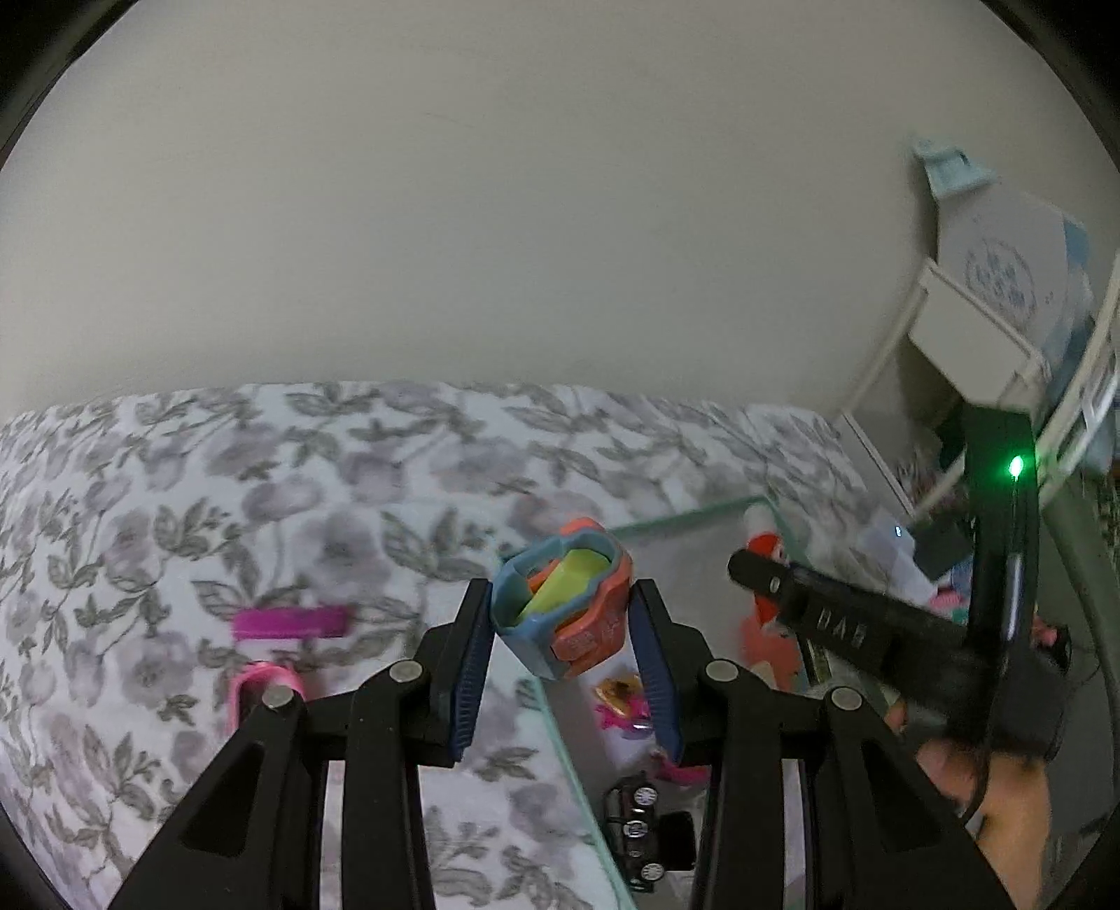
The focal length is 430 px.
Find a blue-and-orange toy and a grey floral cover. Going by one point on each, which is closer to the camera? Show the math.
Blue-and-orange toy: at (561, 595), depth: about 10.5 cm
Grey floral cover: at (324, 465), depth: about 30.3 cm
Comparison: 10.5 < 30.3
Answer: blue-and-orange toy
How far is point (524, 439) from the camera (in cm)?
36.2
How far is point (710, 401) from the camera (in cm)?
46.3
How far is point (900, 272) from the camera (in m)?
0.382
